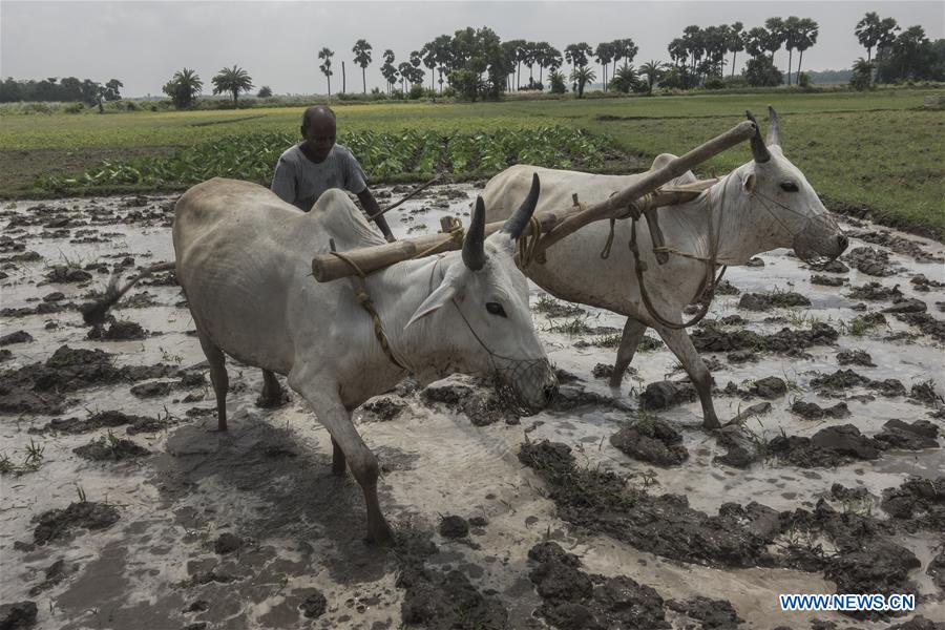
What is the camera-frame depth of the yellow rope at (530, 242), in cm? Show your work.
Opposite edges: (536, 217), (523, 268)
Physical size parallel to the image plane: about 35.2 cm
Size in the image = sqrt((536 - 523)^2 + (268 - 217)^2) = 53 px
Focal length: about 660 px
Depth = focal length * physical size / size in the image = 660 * 35.2 / 53 = 438.3 cm
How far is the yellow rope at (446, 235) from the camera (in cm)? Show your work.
Opposite edges: (413, 257), (461, 245)
Physical size parallel to the image plane: about 29.7 cm
Size in the image = sqrt((461 - 413)^2 + (257 - 245)^2) = 49 px
Depth = focal length * physical size / size in the image = 660 * 29.7 / 49 = 400.0 cm
